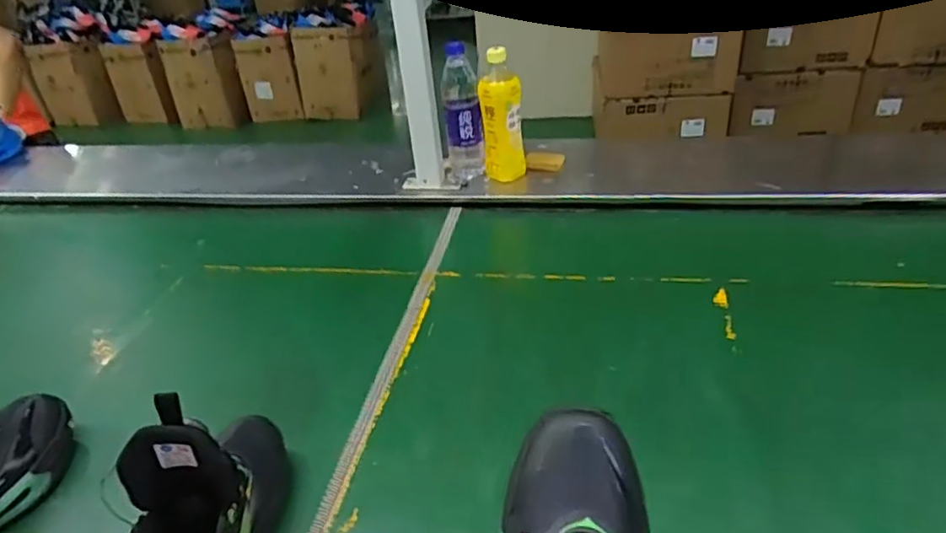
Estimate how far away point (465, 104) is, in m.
1.017
